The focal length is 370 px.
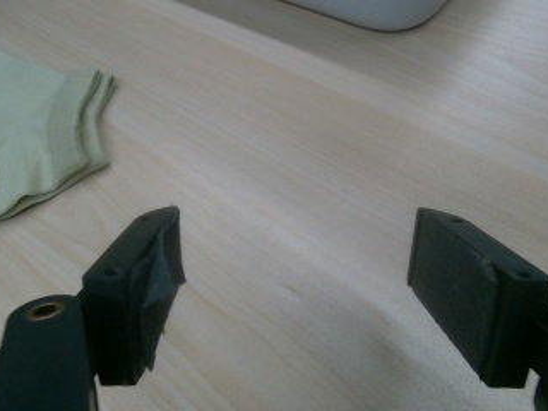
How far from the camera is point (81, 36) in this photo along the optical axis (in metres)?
0.236

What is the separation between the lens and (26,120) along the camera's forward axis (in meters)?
0.202

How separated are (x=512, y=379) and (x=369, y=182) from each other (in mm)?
101

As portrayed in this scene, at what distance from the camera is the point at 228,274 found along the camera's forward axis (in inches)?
5.80

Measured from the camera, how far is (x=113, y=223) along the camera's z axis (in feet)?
0.537

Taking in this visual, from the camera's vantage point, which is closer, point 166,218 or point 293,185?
point 166,218

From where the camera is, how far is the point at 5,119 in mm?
204

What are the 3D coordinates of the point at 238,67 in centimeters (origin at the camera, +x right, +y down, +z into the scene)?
(-2.0, -7.7, 20.6)

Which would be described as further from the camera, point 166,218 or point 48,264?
point 48,264

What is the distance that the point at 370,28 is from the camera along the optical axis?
21.0 centimetres

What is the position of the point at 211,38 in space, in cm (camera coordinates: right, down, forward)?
(-3.8, -10.0, 22.2)

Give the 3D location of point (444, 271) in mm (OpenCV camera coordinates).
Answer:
(39, 15, 86)

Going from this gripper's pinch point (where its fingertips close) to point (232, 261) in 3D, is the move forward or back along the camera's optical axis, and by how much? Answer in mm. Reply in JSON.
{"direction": "forward", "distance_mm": 37}

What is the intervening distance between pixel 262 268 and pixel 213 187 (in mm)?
45

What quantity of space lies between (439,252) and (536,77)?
0.148 meters

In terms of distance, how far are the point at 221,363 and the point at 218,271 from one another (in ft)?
0.114

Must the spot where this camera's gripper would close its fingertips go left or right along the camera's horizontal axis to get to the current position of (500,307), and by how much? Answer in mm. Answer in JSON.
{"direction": "right", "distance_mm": 36}

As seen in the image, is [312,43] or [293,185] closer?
[293,185]

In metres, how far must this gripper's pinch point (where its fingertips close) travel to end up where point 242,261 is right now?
0.044

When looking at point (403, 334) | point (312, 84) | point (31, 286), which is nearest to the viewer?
point (403, 334)

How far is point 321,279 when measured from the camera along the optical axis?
0.469 ft

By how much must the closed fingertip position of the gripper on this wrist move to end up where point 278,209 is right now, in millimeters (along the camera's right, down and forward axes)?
(-3, -5, 47)

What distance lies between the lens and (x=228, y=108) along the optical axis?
19.2 cm

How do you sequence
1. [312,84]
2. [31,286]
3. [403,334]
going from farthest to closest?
[312,84], [31,286], [403,334]

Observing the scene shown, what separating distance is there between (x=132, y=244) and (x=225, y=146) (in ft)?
0.364

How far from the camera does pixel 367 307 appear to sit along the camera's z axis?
13.6cm

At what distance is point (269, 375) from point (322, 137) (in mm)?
106
